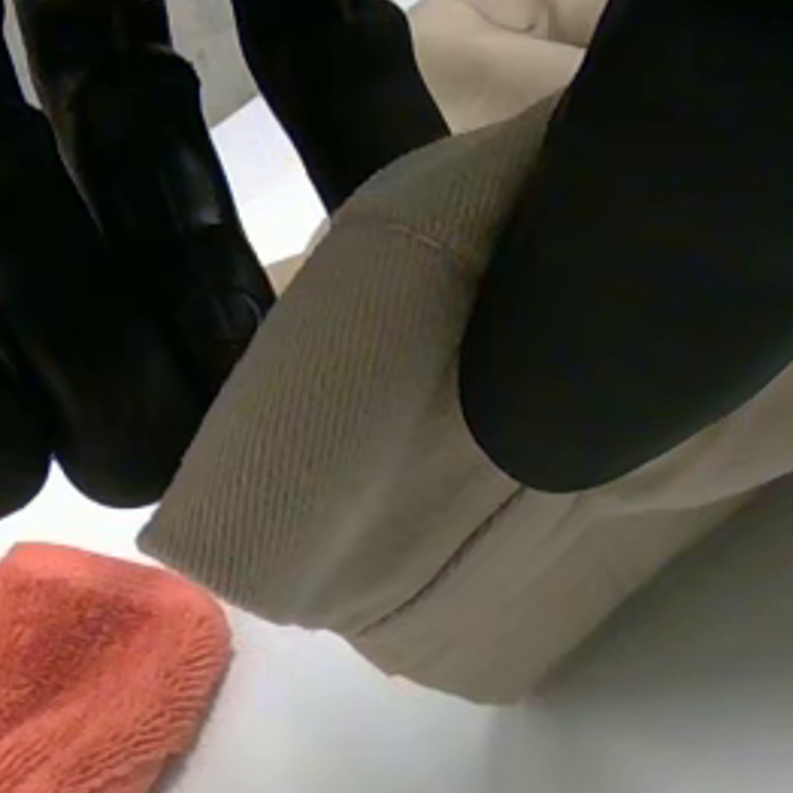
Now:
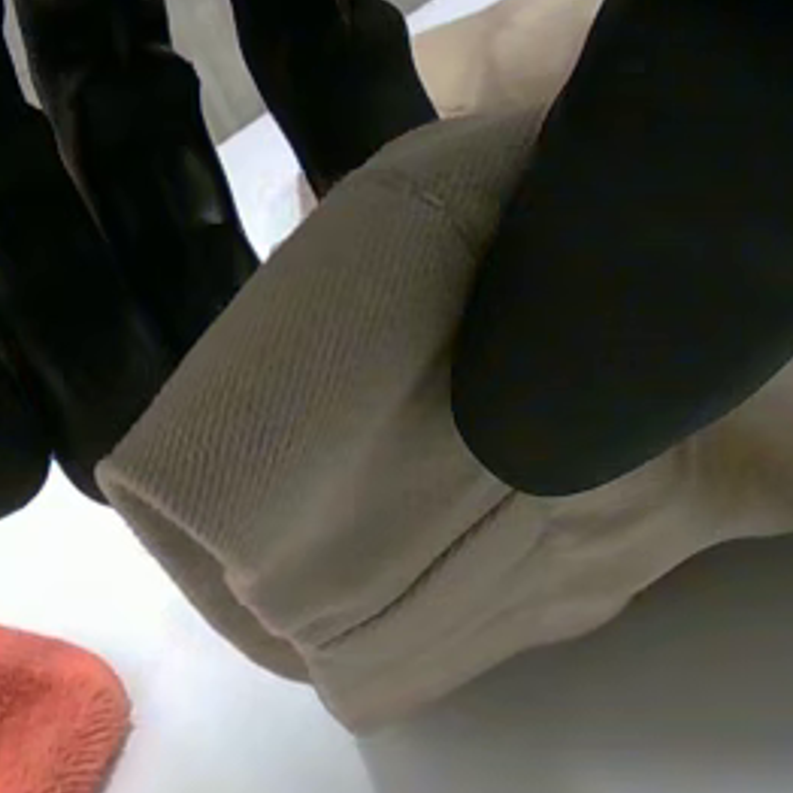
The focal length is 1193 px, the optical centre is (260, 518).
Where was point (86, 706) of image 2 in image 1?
[189, 633]
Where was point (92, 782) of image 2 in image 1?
[198, 707]
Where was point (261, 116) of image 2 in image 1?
hidden
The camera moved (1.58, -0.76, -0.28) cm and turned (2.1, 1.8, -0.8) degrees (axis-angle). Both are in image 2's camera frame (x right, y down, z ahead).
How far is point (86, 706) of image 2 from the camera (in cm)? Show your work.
Match in image 1: (189, 633)
Lens distortion: small
Without the rotation = (189, 633) rotated by (-2.1, -1.8, 0.8) degrees = (149, 676)
Parallax in x = 149 − 86 = 63 px
Pixels from centre = 149 − 260 = -111 px
Depth = (focal length × move right − pixels from centre × move ahead) / parallax = (1193 × 1.58 − (-111) × (-0.28)) / 63 = (1884.94 − 31.08) / 63 = 1853.86 / 63 = 29.4 cm
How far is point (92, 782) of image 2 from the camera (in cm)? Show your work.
Match in image 1: (198, 707)
Lens distortion: small
Without the rotation = (198, 707) rotated by (-2.1, -1.8, 0.8) degrees = (157, 751)
Parallax in x = 157 − 92 = 65 px
Pixels from centre = 157 − 260 = -103 px
Depth = (focal length × move right − pixels from centre × move ahead) / parallax = (1193 × 1.58 − (-103) × (-0.28)) / 65 = (1884.94 − 28.84) / 65 = 1856.1 / 65 = 28.6 cm
